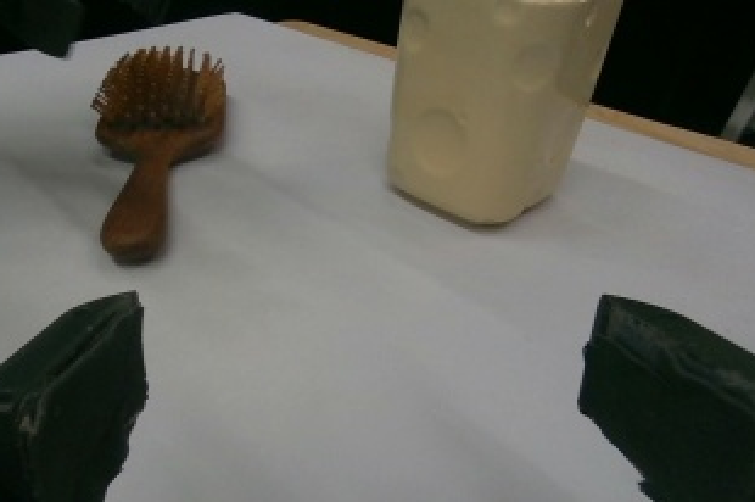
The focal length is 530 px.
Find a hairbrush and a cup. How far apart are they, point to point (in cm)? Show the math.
Hairbrush: at (157, 120), depth ≈ 33.6 cm
Cup: at (493, 98), depth ≈ 23.3 cm
Offset across the image ≈ 17.9 cm
Depth offset = 33.6 - 23.3 = 10.3 cm
Distance = √(offset across the image² + depth offset²) = √(17.9² + 10.3²) = 20.7 cm
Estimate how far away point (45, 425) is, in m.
0.063
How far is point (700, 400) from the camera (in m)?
0.069
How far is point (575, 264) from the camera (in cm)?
25.6
